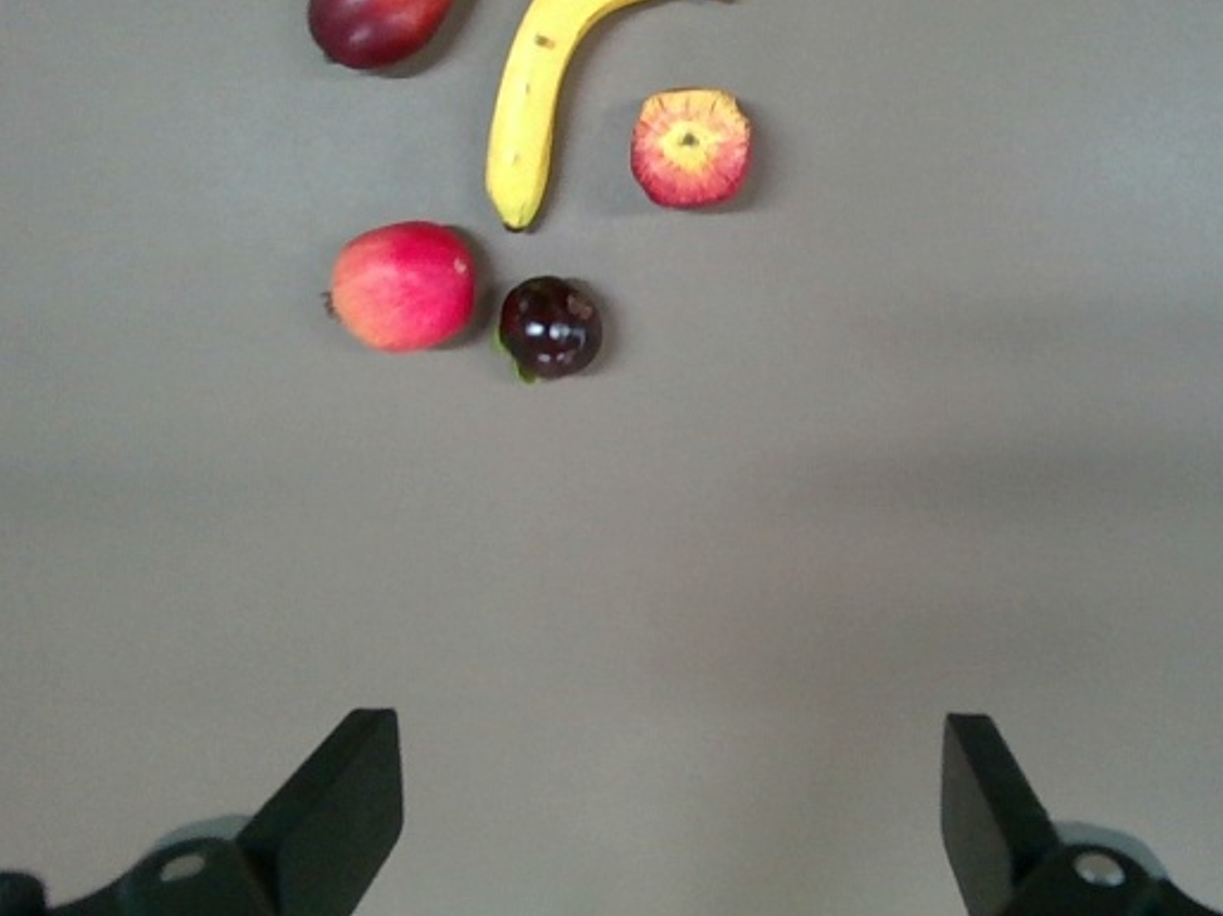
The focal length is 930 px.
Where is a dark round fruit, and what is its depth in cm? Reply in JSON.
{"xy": [548, 320], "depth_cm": 52.5}
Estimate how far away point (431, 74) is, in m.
0.55
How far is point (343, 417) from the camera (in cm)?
59.1
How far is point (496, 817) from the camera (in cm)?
64.5
